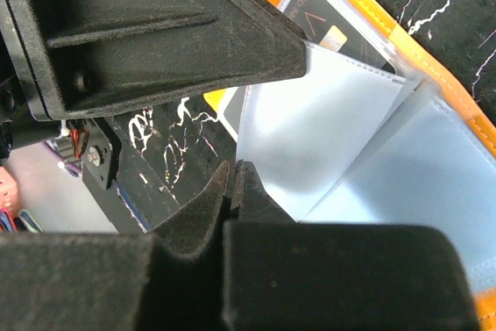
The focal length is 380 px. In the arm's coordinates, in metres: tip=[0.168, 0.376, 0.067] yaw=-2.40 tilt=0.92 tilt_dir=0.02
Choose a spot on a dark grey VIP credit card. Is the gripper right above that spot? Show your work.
Dark grey VIP credit card: pixel (310, 10)
Going straight down, the gripper lands at: (312, 136)
Error right in the picture ≈ 0.001 m
Error up in the picture ≈ 0.059 m
Picture right, in the arm's axes = (cos(yaw), sin(yaw)) = (cos(-2.40), sin(-2.40)) = (-0.737, -0.675)
Picture up, in the arm's axes = (-sin(yaw), cos(yaw)) = (0.675, -0.737)
Move = error right · picture right + error up · picture up = 0.001 · (-0.737, -0.675) + 0.059 · (0.675, -0.737) = (0.039, -0.044) m
Goal = tip + move = (0.168, 0.376) + (0.039, -0.044) = (0.207, 0.332) m
Distance to move = √(0.039² + (-0.044)²) = 0.059 m
Lined up (within 0.02 m)? 0.059 ≥ 0.02, so no
